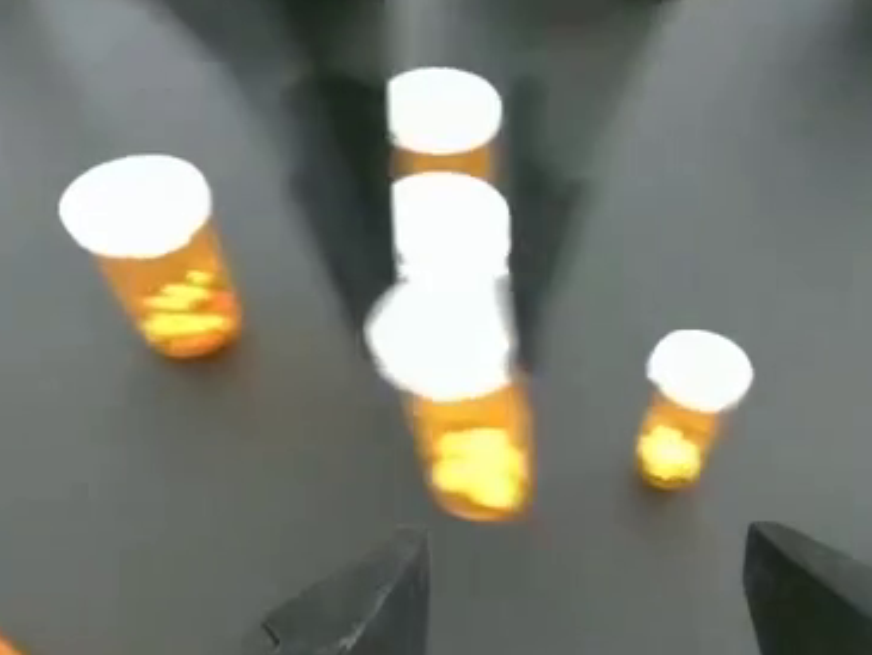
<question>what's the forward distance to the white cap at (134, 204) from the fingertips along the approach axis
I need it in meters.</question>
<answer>Still 0.179 meters.</answer>
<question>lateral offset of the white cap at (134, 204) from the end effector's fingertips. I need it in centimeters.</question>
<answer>I'd say 14.2 centimeters left.</answer>
